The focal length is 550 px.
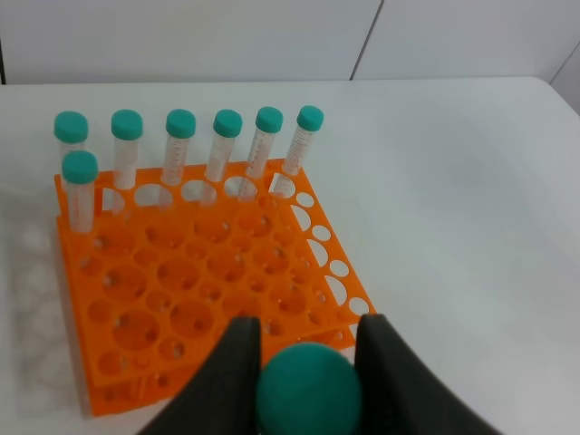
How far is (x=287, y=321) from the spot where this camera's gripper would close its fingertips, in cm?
29.0

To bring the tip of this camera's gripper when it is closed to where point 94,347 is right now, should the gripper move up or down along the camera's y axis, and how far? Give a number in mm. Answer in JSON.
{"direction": "down", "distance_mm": 46}

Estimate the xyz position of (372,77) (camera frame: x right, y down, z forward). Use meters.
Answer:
(0.105, -0.190, 0.733)

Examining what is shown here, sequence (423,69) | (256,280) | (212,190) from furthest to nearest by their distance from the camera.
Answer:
1. (423,69)
2. (212,190)
3. (256,280)

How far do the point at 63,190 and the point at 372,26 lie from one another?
0.425 m

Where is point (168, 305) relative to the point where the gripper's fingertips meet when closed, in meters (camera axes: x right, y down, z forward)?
(-0.087, 0.027, 0.245)

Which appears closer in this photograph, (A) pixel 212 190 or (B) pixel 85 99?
(A) pixel 212 190

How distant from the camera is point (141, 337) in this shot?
13.79 inches

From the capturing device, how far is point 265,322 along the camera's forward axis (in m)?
0.400

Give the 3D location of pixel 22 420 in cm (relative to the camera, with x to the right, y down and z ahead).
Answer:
(-17.1, 12.5, 34.9)

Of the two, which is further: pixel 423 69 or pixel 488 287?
pixel 423 69

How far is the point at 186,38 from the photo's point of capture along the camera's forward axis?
57.3 centimetres

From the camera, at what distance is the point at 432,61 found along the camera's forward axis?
0.754m

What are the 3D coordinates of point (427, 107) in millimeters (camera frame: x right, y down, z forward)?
(177, -150, 732)

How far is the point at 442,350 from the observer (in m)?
0.485

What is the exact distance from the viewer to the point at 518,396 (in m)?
0.477

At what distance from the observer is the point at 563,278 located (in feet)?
1.945

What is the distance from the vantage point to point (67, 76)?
55.6cm

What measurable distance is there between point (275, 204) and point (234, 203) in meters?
0.038

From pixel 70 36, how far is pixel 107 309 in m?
0.300

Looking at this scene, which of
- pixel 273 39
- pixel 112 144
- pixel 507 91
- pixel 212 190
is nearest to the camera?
pixel 212 190

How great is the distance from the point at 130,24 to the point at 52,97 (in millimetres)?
103

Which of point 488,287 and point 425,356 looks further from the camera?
point 488,287

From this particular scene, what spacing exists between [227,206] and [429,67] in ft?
1.446

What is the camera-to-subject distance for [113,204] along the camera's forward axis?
1.352 ft

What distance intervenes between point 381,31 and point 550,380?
428 mm

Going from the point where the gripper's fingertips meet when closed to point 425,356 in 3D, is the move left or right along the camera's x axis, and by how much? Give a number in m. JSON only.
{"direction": "right", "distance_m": 0.110}
